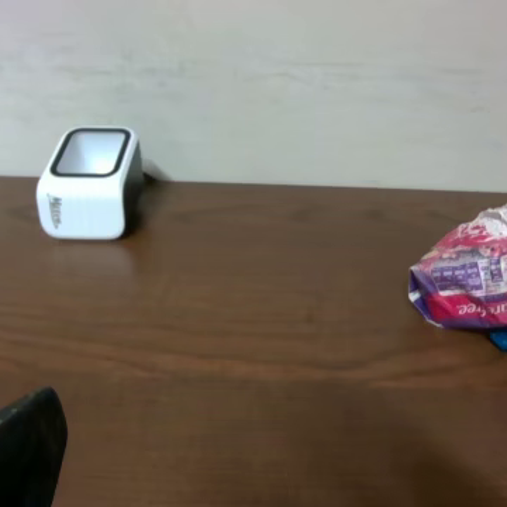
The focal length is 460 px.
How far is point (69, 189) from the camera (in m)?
0.452
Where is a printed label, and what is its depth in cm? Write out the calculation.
Position in the image: (486, 276)
Edges: (477, 261), (483, 296)
Span in pixels = sqrt((483 - 477)**2 + (296 - 261)**2) = 36 px
Physical span ~ 2.6 cm
Depth = focal length * physical span / span in pixels = 460 * 2.6 / 36 = 33.2 cm
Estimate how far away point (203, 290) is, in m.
0.411
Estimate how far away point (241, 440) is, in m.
0.280
